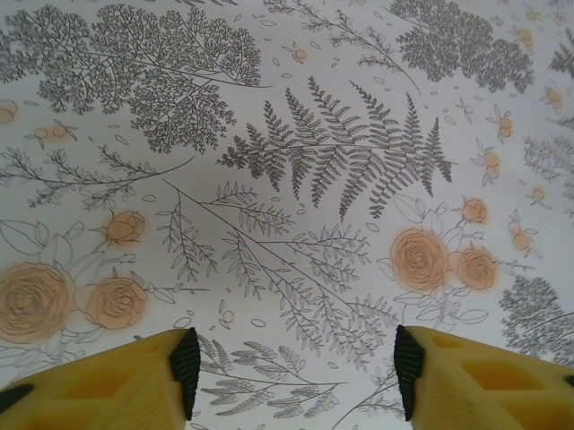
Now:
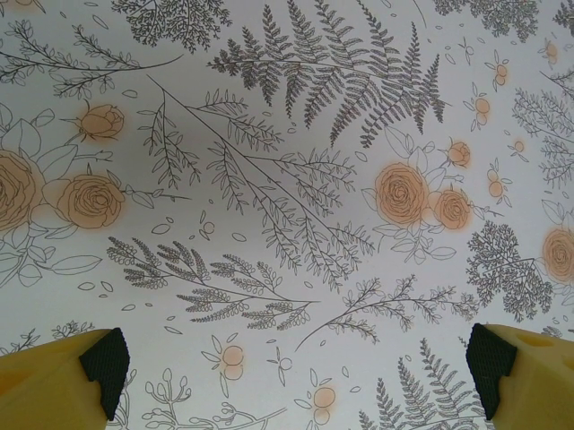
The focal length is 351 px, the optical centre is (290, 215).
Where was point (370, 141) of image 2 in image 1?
[380, 211]
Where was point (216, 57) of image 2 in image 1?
[224, 154]
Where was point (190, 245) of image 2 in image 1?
[211, 335]
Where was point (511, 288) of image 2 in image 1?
[559, 348]
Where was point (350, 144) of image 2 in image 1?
[360, 217]
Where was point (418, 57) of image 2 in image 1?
[417, 124]
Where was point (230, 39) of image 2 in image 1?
[235, 136]
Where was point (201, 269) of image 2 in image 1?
[223, 359]
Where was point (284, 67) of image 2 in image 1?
[288, 153]
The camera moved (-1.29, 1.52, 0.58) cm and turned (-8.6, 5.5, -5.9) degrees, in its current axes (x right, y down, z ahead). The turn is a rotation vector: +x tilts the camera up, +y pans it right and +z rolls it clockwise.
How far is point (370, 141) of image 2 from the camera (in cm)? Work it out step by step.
In image 1: (380, 211)
Lens distortion: small
Corrected for the turn = (380, 211) rotated by (8.6, -5.5, 5.9) degrees = (348, 166)
Disparity in y = 166 - 141 = 25 px
Pixels from centre = 166 - 215 = -49 px
Depth = (focal length * move down - pixels from centre * move ahead) / disparity = (351 * 1.52 - (-49) * 0.58) / 25 = (533.52 - (-28.42)) / 25 = 561.94 / 25 = 22.5 cm
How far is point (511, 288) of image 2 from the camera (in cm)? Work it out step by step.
In image 1: (559, 348)
Lens distortion: small
Corrected for the turn = (559, 348) rotated by (8.6, -5.5, 5.9) degrees = (488, 307)
Disparity in x = 488 - 511 = -23 px
Pixels from centre = 488 - 290 = 198 px
Depth = (focal length * move right - pixels from centre * move ahead) / disparity = (351 * (-1.29) - 198 * 0.58) / (-23) = (-452.79 - 114.84) / (-23) = -567.63 / (-23) = 24.7 cm
